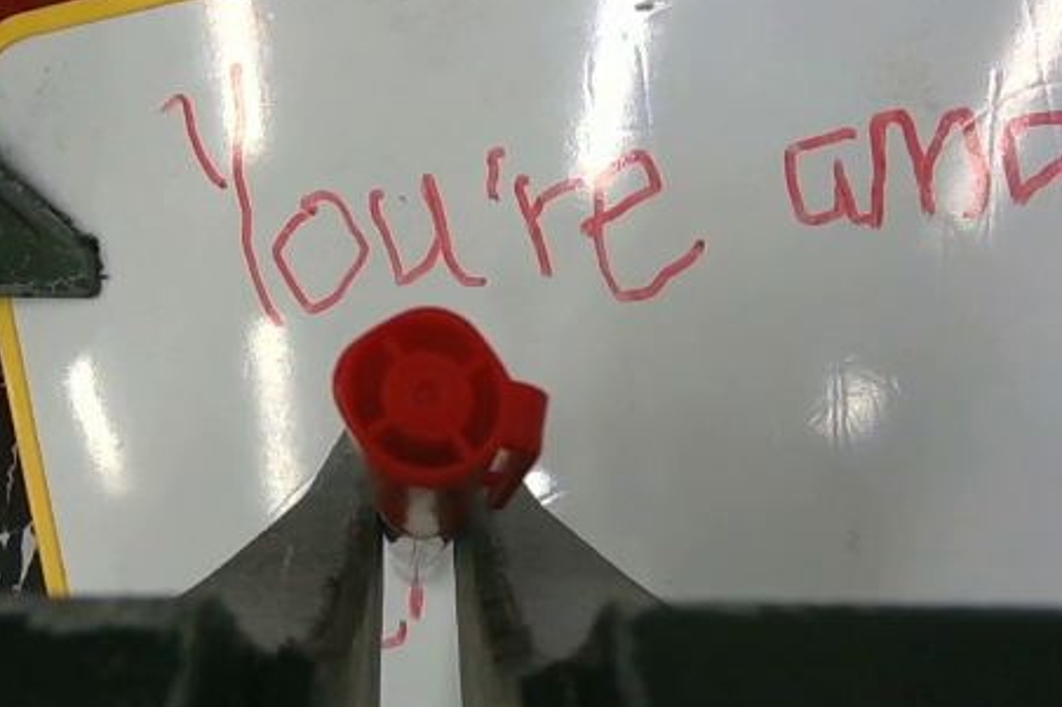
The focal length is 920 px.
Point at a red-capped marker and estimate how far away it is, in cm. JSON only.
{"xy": [445, 428], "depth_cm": 6.7}
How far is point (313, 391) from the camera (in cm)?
22.2
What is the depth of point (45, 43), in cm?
22.7
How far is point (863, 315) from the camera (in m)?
0.188
